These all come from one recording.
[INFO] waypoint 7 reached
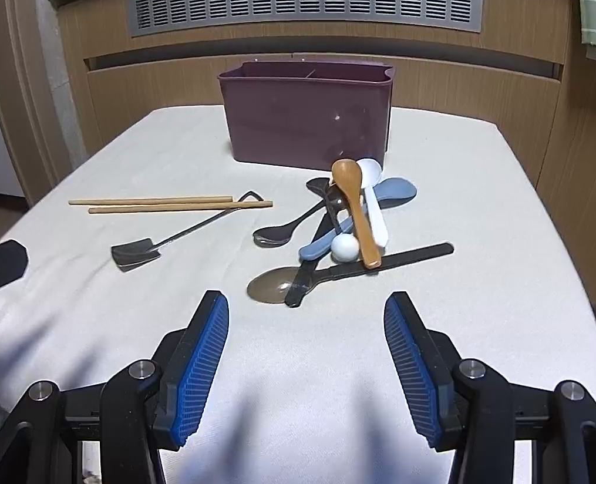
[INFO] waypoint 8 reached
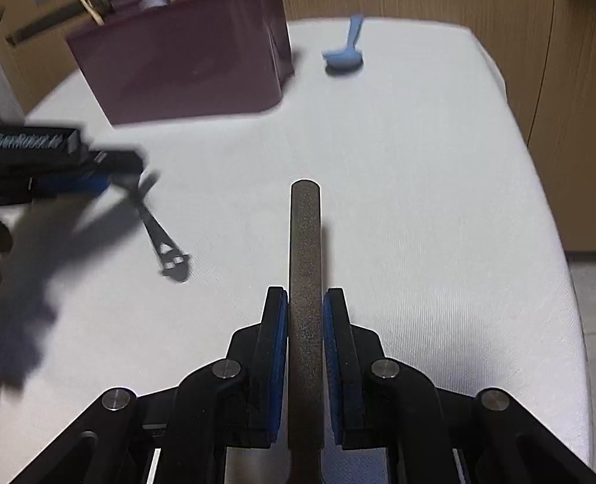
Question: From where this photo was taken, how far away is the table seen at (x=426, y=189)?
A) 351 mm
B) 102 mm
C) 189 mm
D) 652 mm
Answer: C

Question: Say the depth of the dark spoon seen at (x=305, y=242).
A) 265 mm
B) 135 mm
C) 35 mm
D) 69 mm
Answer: B

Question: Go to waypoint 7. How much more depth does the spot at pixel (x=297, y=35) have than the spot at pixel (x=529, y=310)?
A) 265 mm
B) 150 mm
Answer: A

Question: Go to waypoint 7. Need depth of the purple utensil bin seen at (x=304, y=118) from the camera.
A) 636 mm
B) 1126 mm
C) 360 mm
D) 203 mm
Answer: C

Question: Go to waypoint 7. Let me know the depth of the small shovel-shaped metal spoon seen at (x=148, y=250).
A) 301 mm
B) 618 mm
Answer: A

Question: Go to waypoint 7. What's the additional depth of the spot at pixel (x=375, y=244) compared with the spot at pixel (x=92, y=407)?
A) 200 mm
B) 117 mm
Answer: A

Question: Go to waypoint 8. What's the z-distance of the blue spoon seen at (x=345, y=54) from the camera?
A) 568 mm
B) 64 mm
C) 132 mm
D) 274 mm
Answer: D

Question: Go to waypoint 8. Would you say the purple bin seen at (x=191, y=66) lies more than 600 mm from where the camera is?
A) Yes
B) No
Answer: B

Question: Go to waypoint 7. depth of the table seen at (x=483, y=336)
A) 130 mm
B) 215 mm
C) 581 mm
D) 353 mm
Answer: B

